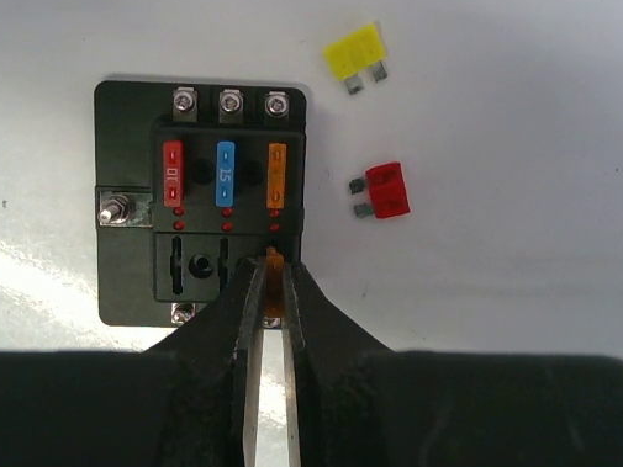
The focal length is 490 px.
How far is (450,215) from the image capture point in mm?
182

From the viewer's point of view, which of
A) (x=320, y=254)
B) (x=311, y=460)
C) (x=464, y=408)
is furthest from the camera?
(x=320, y=254)

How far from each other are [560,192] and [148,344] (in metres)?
0.164

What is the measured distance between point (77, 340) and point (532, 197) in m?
0.178

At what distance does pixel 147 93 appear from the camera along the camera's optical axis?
156 mm

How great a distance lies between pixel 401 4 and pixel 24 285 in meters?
0.167

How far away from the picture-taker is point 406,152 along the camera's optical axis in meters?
0.175

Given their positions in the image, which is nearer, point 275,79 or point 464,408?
point 464,408

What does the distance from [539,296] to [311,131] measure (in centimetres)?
10.9

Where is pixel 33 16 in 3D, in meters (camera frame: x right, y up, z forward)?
(-0.092, 0.072, 0.152)

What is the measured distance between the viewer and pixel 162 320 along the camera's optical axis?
17.1 cm

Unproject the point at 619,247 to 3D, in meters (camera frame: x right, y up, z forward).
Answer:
(0.118, -0.005, 0.192)

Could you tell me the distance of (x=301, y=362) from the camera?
7.6 cm

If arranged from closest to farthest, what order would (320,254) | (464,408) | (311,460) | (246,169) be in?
(464,408)
(311,460)
(246,169)
(320,254)

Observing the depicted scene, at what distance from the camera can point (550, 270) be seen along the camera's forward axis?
0.191 m

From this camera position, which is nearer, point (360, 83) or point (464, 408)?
point (464, 408)

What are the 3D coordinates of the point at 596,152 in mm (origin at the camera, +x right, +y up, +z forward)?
(105, 30, 183)

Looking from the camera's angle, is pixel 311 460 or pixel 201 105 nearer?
pixel 311 460

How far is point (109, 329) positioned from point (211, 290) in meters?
0.050

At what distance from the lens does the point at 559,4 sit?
17.0 centimetres

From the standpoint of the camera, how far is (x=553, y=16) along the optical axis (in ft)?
0.560

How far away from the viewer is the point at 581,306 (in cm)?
19.6

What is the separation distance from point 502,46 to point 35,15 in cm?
16.0
